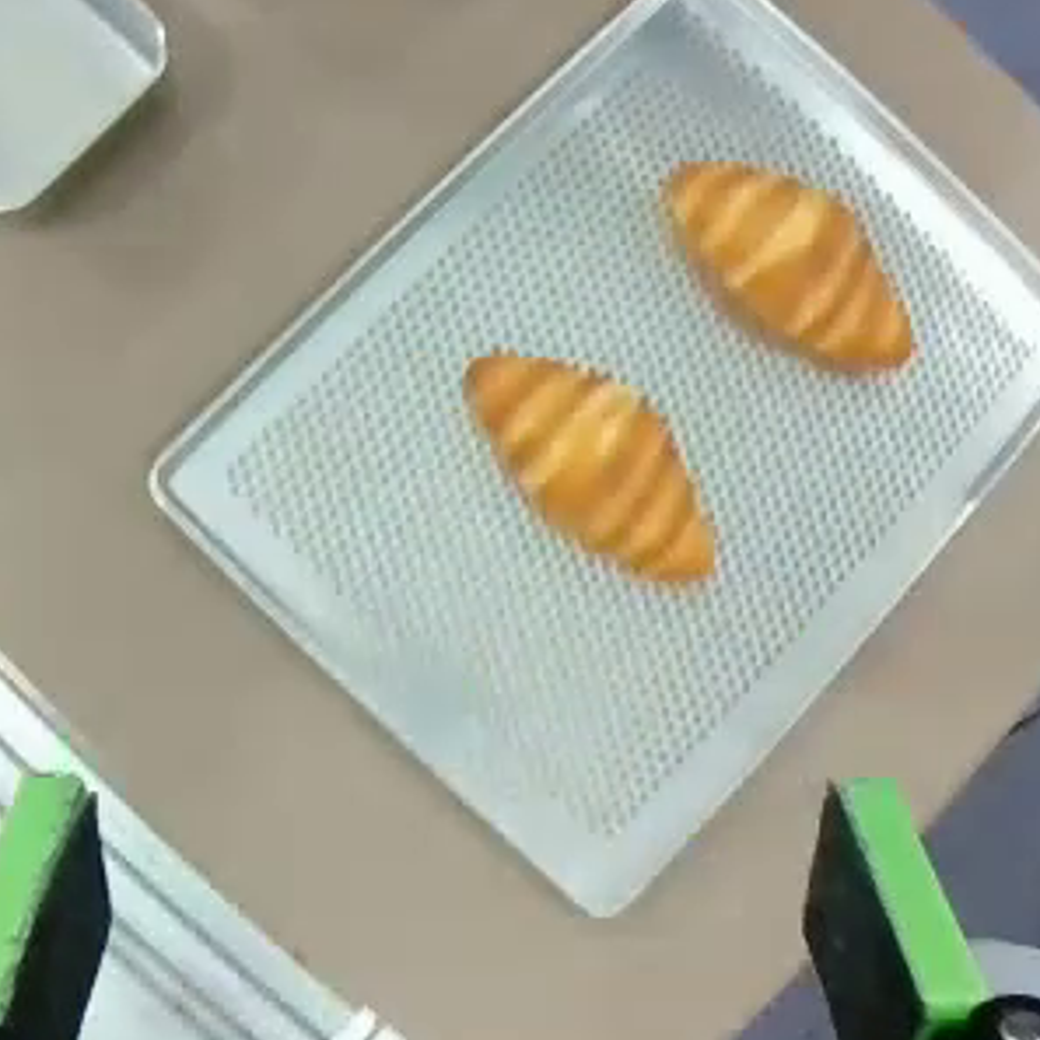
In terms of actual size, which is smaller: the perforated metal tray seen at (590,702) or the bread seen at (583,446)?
the bread
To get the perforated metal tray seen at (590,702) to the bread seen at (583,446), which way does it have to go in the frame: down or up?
up
